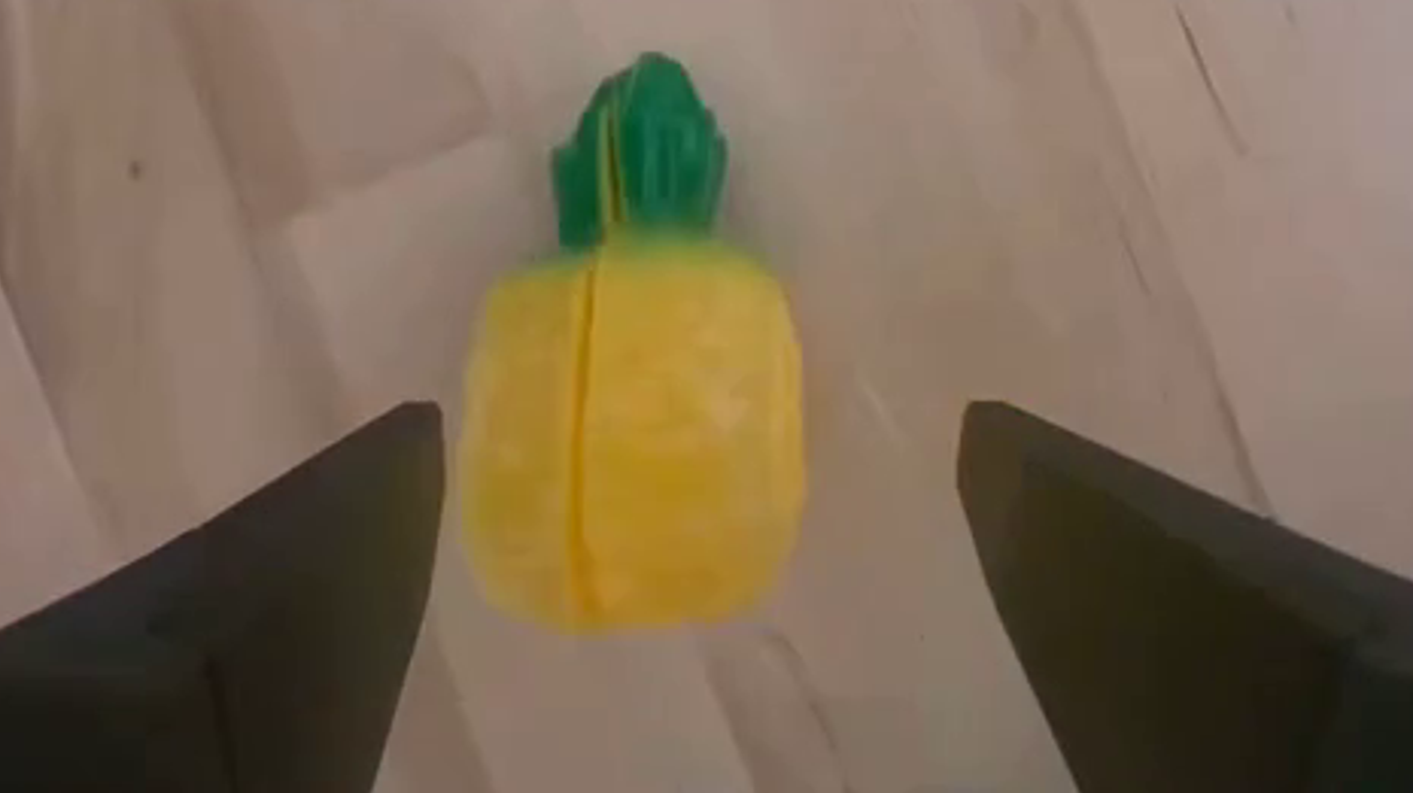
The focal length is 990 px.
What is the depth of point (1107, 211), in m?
0.15
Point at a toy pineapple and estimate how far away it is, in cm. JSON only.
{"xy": [636, 475], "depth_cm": 11.8}
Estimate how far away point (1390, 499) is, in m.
0.15
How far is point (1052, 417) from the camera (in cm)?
15.6
